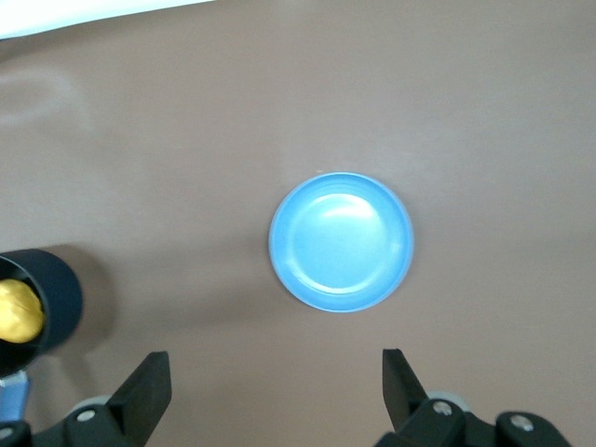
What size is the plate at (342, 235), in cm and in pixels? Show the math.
True span ≈ 20.2 cm
Edge pixels: (269, 242), (413, 242)
Span in the image = 413 - 269 = 144 px
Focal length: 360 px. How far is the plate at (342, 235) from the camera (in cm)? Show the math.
Distance = focal length * true span / span in the image = 360 * 20.2 / 144 = 50.5 cm
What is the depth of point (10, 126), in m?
0.537
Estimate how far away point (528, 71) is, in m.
0.502
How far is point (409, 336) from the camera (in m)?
0.532
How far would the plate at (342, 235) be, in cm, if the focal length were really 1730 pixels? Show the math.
Distance = focal length * true span / span in the image = 1730 * 20.2 / 144 = 242.7 cm
